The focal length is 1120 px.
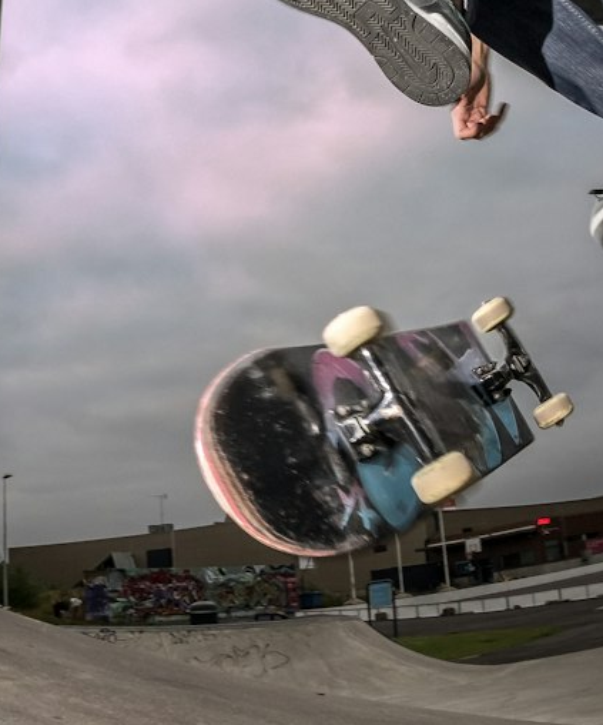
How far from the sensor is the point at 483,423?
9.70 feet

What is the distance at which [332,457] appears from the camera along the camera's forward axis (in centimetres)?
301

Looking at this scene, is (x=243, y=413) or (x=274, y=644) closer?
(x=243, y=413)

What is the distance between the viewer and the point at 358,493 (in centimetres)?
296

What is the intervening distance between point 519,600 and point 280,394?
39077 millimetres

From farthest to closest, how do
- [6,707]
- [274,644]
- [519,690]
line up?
[274,644] > [519,690] > [6,707]

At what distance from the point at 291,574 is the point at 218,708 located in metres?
44.2

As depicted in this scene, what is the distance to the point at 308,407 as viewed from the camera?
3.06 metres

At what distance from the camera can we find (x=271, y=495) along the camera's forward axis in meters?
2.95

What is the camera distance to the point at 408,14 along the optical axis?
94.8 inches

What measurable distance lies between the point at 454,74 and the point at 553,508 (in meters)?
59.1

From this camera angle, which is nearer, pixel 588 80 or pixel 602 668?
pixel 588 80

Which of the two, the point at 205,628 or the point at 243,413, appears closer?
the point at 243,413

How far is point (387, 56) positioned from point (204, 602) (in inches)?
1740

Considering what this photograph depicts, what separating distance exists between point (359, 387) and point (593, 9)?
3.84 ft

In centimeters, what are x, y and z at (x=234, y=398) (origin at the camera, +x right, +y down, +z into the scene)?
(-18, 9, 302)

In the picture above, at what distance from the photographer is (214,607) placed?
41.3m

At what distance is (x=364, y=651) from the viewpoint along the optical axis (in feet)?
51.1

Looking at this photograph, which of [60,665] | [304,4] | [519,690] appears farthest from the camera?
[519,690]

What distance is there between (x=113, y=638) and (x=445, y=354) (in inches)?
596

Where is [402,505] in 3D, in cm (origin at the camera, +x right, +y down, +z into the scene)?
(25, 34, 292)

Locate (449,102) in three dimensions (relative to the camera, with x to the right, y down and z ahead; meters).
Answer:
(0.36, -0.63, 2.68)

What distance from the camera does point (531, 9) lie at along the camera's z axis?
288 cm
